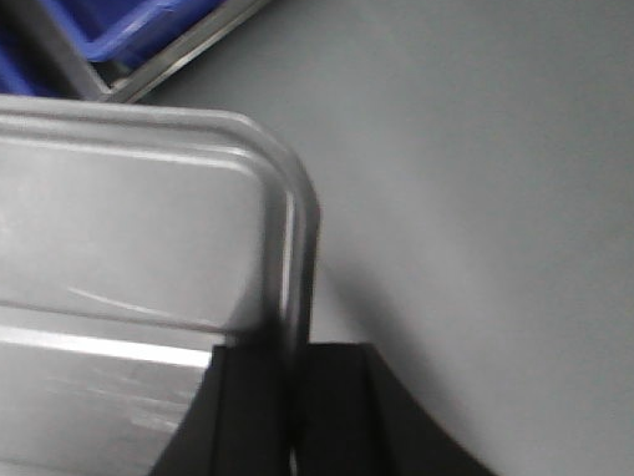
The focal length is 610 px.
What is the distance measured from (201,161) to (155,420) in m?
0.066

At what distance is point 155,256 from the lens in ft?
0.438

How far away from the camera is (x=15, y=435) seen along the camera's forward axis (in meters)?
0.150

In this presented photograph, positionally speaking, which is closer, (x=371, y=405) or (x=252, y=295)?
(x=371, y=405)

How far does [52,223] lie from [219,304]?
4.2 centimetres

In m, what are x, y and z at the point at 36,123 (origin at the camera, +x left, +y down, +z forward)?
(0.054, -0.022, 0.115)

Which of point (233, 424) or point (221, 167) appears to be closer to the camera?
point (233, 424)

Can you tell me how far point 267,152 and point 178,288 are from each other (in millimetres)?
40

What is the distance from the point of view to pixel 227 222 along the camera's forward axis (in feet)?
0.408

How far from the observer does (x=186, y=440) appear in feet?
0.277

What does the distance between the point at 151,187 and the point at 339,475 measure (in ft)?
0.230

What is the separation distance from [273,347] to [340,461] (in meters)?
0.033

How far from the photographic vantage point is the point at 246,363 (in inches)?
4.13

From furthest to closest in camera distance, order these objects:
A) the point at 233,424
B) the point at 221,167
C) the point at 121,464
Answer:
the point at 121,464, the point at 221,167, the point at 233,424

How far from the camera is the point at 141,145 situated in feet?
0.384

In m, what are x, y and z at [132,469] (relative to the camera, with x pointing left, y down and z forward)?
(0.045, 0.056, 0.150)

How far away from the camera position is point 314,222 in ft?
0.388

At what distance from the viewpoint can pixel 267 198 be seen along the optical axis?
11.8 centimetres

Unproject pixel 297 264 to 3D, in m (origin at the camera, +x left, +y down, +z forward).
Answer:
(0.004, 0.005, 0.119)

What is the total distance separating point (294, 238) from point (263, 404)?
0.118 feet

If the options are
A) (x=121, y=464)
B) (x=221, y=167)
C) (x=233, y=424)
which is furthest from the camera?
(x=121, y=464)

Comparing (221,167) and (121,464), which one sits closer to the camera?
(221,167)

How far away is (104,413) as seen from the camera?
14.7 centimetres
